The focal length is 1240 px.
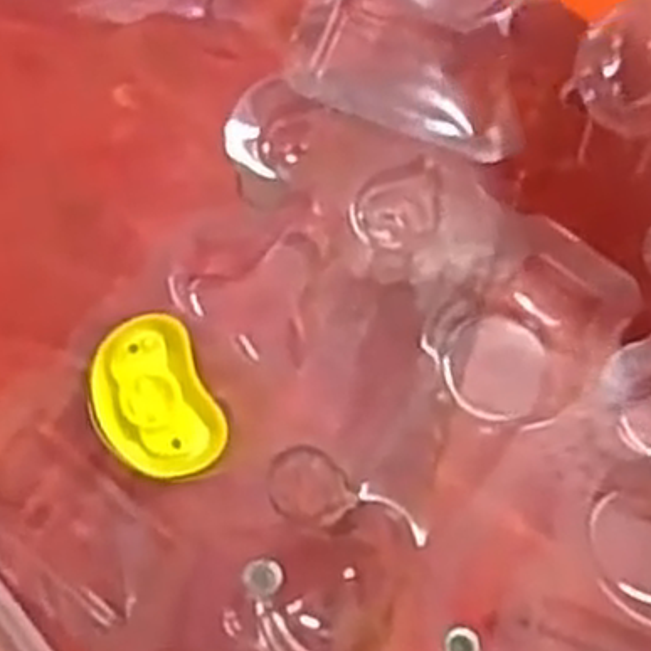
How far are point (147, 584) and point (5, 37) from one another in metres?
0.180

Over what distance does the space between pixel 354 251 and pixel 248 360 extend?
0.047 metres

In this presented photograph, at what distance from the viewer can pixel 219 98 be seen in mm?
400

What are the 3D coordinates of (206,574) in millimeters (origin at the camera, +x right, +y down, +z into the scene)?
(-34, 70, 359)

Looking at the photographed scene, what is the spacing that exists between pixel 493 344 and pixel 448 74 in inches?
3.63

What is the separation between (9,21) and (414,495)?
0.654 ft

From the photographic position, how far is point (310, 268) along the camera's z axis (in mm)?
385

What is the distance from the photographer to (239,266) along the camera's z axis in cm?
38.4

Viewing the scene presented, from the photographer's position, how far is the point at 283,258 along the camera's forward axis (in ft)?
1.263

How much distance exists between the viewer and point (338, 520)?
0.369 m

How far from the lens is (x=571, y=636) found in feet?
1.191

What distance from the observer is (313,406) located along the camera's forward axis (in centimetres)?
37.7

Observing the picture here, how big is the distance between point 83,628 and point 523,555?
0.126 m

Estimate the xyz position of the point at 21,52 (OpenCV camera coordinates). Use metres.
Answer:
(-0.100, -0.090, 0.396)

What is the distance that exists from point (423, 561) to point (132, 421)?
92mm

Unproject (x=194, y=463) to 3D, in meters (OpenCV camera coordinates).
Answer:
(-0.038, 0.040, 0.363)

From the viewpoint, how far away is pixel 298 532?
367 mm

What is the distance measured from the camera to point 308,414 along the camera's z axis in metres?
0.376
